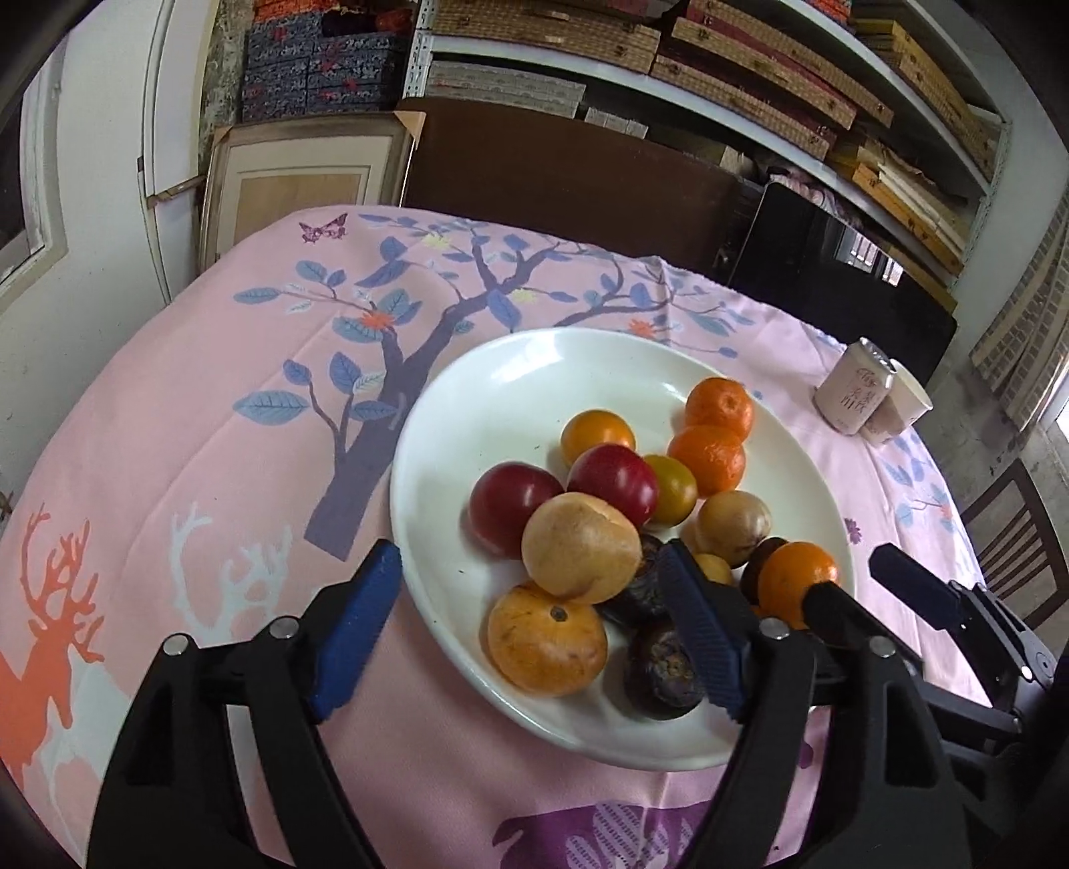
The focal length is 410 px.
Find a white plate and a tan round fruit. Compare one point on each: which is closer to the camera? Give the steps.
White plate: pixel (468, 402), depth ≈ 20.9 cm
Tan round fruit: pixel (580, 547), depth ≈ 12.0 cm
Comparison: 12.0 < 20.9
Answer: tan round fruit
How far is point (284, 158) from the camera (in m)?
0.743
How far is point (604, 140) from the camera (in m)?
0.785
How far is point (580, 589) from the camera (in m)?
0.123
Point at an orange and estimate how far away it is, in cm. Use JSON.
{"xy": [796, 580], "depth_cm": 12.9}
